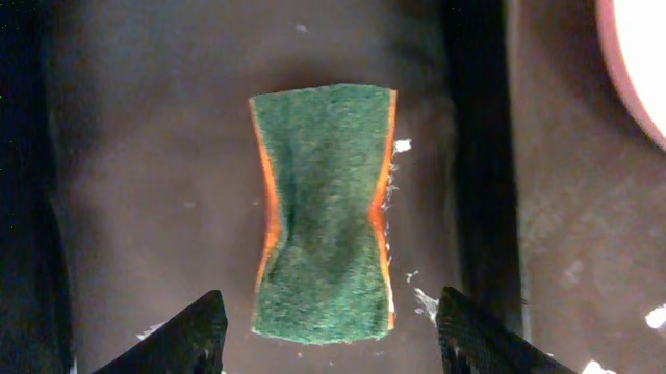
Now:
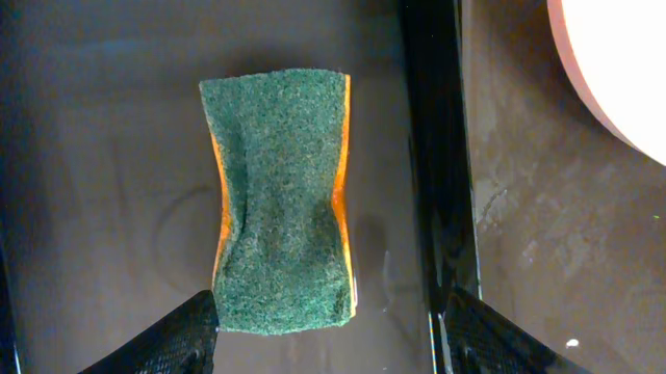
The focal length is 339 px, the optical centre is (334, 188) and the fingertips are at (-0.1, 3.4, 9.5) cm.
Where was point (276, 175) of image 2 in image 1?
[322, 187]
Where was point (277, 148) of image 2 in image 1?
[324, 160]
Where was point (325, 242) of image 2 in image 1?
[364, 253]
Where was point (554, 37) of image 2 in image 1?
[603, 49]
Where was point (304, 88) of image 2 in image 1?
[351, 103]
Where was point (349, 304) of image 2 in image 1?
[387, 316]
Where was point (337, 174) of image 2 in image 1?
[378, 187]
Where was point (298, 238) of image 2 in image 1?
[340, 248]
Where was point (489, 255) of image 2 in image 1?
[532, 273]
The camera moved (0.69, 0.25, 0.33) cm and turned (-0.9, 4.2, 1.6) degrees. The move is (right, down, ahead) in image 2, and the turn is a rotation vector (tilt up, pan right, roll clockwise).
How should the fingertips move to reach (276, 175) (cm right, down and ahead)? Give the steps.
Match in image 1: (322, 187)
Lens distortion: small
Corrected for the turn = (322, 187) rotated by (0.9, -4.2, -1.6) degrees = (297, 182)
Disparity in x = 297 - 276 = 21 px
Pixels from centre = 297 - 334 = -37 px
Depth = (focal length * move right - pixels from centre * move ahead) / disparity = (339 * 0.69 - (-37) * 0.33) / 21 = (233.91 - (-12.21)) / 21 = 246.12 / 21 = 11.7 cm
Right of the camera = (x - centre x) * depth / focal length = (276 - 334) * 11.7 / 339 = -2.0 cm
Down from the camera = (y - centre y) * depth / focal length = (175 - 188) * 11.7 / 339 = -0.4 cm
From the fingertips = (right, down, depth) - fingertips = (-2.0, -0.4, 11.7) - (-0.1, 3.4, 9.5) = (-1.9, -3.8, 2.2) cm
If I closed now, would that point be between the fingertips? no
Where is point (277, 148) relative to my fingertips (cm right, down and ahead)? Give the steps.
Match in image 1: (324, 160)
Lens distortion: small
Corrected for the turn = (324, 160) rotated by (0.9, -4.2, -1.6) degrees = (298, 155)
Disparity in x = 298 - 277 = 21 px
Pixels from centre = 298 - 334 = -36 px
Depth = (focal length * move right - pixels from centre * move ahead) / disparity = (339 * 0.69 - (-36) * 0.33) / 21 = (233.91 - (-11.88)) / 21 = 245.79 / 21 = 11.7 cm
Right of the camera = (x - centre x) * depth / focal length = (277 - 334) * 11.7 / 339 = -2.0 cm
Down from the camera = (y - centre y) * depth / focal length = (148 - 188) * 11.7 / 339 = -1.4 cm
From the fingertips = (right, down, depth) - fingertips = (-2.0, -1.4, 11.7) - (-0.1, 3.4, 9.5) = (-1.9, -4.8, 2.2) cm
If I closed now, would that point be between the fingertips? no
